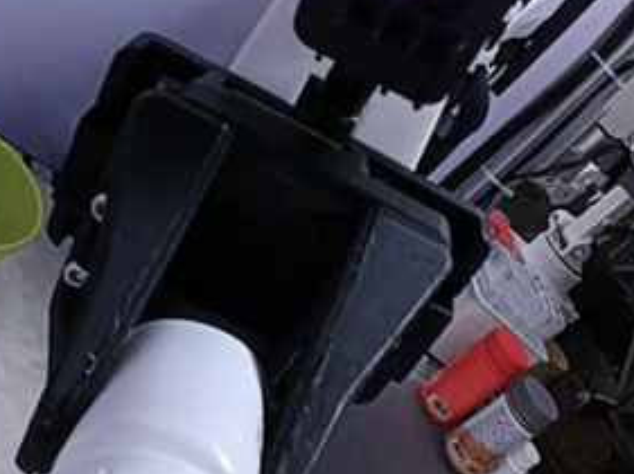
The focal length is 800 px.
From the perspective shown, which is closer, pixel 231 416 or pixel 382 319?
pixel 231 416

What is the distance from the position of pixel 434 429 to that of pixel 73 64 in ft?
1.607

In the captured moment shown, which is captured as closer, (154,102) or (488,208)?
(154,102)

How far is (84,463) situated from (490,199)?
66.0 cm

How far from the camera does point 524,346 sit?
862 millimetres

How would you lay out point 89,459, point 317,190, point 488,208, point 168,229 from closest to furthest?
point 89,459, point 168,229, point 317,190, point 488,208

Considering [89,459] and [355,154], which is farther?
[355,154]

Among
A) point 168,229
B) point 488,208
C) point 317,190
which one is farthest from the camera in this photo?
point 488,208

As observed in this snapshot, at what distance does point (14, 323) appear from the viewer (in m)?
0.475

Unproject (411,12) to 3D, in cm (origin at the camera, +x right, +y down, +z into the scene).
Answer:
(1.8, -4.0, 14.1)

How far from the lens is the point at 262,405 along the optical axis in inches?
5.42

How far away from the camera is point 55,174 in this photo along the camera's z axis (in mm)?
676

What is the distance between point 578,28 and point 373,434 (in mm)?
399

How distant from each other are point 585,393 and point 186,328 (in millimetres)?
3416

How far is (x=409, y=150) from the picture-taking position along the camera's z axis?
193mm

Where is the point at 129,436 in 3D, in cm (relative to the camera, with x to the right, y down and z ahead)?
(-2.7, 2.9, 11.1)

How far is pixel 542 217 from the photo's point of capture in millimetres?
1367

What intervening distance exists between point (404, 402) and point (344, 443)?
0.139 metres

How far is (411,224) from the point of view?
169mm

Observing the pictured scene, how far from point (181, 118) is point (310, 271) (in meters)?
0.046

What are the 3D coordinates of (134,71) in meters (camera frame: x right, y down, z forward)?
(-0.042, -0.038, 0.178)

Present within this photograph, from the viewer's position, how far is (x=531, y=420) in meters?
0.720

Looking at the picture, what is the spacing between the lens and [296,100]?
0.622ft
